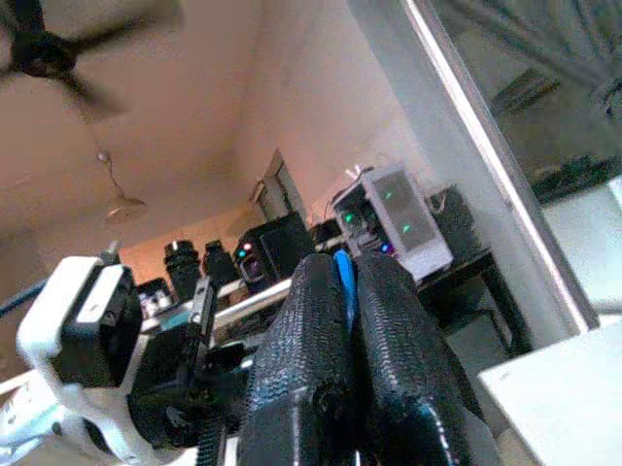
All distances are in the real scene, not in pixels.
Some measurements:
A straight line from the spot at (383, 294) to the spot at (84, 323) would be 0.135 m long.
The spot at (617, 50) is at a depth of 1.048 m.
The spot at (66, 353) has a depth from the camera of 0.157 m.
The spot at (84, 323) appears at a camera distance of 0.156 m.
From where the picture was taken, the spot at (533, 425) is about 0.358 m away.
